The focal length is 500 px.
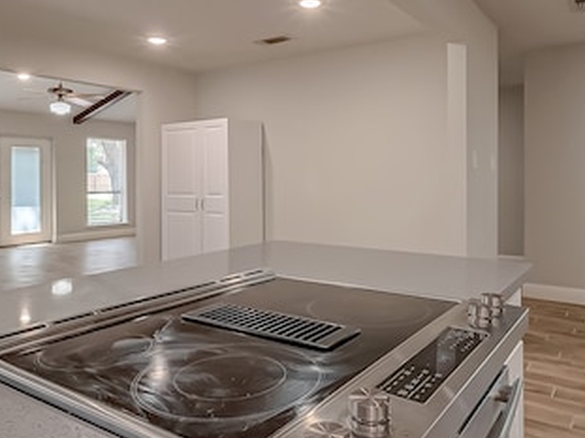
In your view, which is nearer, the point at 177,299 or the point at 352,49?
the point at 177,299

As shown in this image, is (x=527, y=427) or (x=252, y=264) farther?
(x=527, y=427)

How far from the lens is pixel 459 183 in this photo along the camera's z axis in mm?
3239

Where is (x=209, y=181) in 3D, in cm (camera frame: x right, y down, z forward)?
(-77, -39, 477)

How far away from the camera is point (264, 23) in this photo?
12.2 feet

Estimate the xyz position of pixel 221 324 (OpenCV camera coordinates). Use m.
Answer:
(-0.15, 0.23, 1.13)

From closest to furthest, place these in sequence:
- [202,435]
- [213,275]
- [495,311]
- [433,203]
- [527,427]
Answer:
1. [202,435]
2. [495,311]
3. [213,275]
4. [527,427]
5. [433,203]

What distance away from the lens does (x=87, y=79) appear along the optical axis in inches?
179

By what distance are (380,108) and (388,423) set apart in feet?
12.6

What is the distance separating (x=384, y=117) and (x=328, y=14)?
1.09 m

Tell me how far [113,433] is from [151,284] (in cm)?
83

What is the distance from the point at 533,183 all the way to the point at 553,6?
1.88m

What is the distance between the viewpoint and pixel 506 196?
6.45 metres

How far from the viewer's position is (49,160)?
9.27m

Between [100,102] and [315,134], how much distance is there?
5151 mm

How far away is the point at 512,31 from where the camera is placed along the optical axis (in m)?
3.91

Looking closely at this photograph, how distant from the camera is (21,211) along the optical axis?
910 cm

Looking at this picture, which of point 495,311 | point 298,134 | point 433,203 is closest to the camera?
point 495,311

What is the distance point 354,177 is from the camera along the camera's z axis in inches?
175

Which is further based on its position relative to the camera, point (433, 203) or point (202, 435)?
point (433, 203)

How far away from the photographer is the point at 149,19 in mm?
3643

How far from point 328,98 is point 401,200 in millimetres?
1194

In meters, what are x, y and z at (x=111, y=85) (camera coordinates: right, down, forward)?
(-1.72, -1.31, 4.78)
